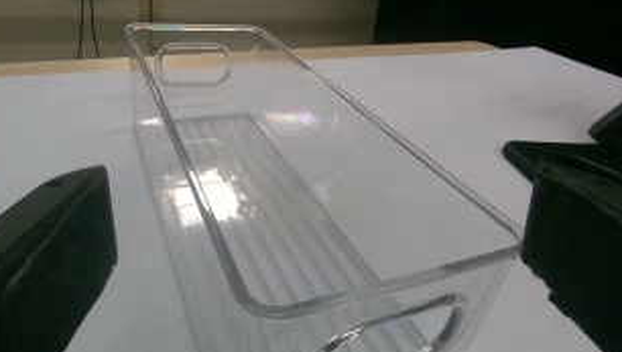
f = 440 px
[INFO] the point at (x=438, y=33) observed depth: 1.58 m
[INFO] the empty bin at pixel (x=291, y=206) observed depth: 0.27 m
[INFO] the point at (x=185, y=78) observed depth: 0.33 m
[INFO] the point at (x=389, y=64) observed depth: 0.53 m
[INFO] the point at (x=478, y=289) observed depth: 0.15 m
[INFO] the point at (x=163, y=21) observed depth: 1.48 m
